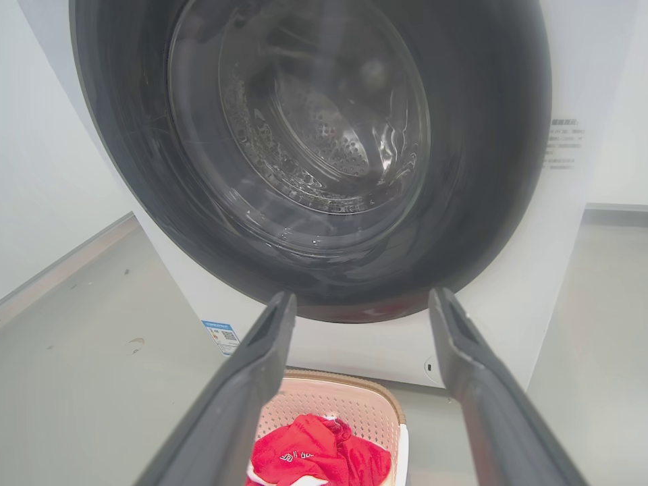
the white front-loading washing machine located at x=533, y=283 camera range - 0.351 meters
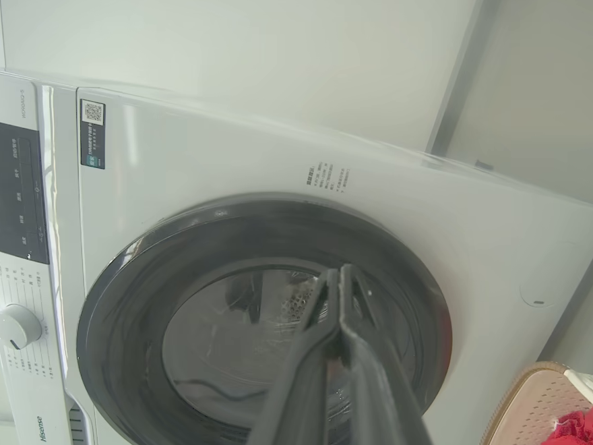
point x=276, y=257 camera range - 0.374 meters
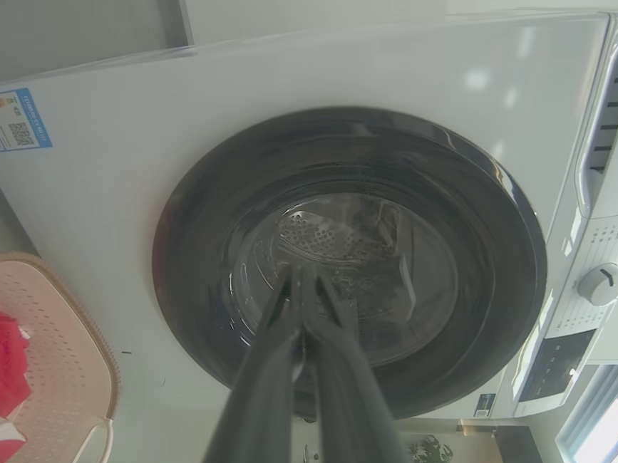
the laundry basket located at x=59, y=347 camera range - 0.463 meters
